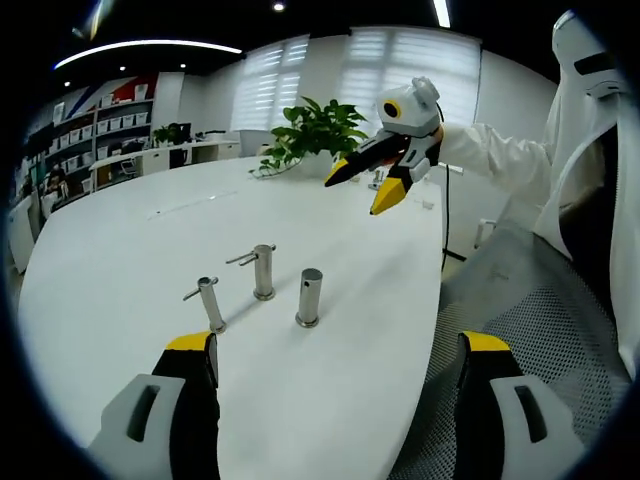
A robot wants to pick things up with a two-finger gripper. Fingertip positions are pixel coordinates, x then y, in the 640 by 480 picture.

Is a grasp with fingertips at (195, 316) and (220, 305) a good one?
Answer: No

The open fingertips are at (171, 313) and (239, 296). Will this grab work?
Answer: Yes

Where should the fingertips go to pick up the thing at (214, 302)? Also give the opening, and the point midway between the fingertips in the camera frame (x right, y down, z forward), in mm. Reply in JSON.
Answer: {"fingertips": [[184, 324], [227, 292]], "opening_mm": 58, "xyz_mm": [-118, 59, 166]}

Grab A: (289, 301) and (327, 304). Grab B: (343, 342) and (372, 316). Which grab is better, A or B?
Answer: A

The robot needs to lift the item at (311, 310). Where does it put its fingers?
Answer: [[285, 281], [336, 315]]

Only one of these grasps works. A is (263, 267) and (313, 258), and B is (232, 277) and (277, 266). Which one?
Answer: B

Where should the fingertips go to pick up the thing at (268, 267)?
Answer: [[228, 280], [284, 268]]

